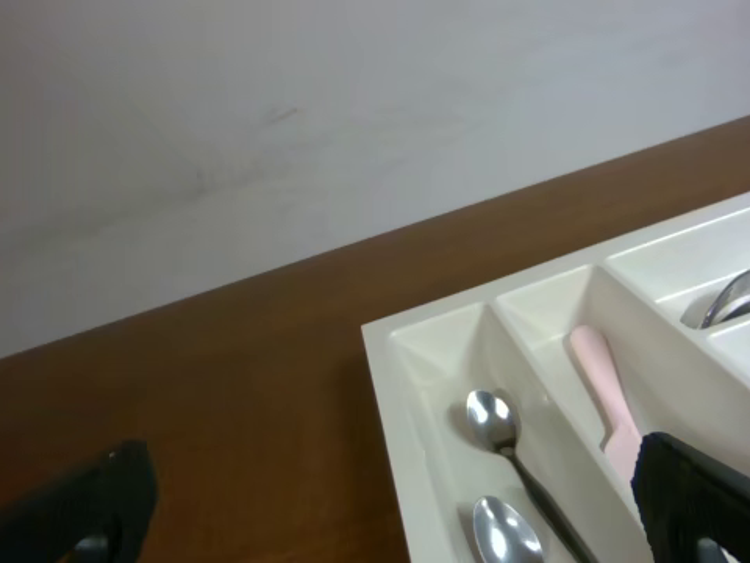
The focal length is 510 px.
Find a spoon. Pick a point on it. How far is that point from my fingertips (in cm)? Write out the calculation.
Where the fingertips would meet: at (394, 462), depth ≈ 9.5 cm
Spoon: at (502, 530), depth ≈ 23.9 cm
Ahead = object depth - fingertip depth = 23.9 - 9.5 = 14.4 cm
Right of the fingertips ≈ 5.0 cm
Down from the fingertips ≈ 8.4 cm
Distance = √(ahead² + right² + down²) = √(14.4² + 5.0² + 8.4²) = 17.4 cm
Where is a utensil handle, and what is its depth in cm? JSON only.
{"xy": [541, 498], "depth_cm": 26.8}
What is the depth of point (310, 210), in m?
0.600
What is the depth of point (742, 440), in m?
0.239
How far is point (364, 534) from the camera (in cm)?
28.1
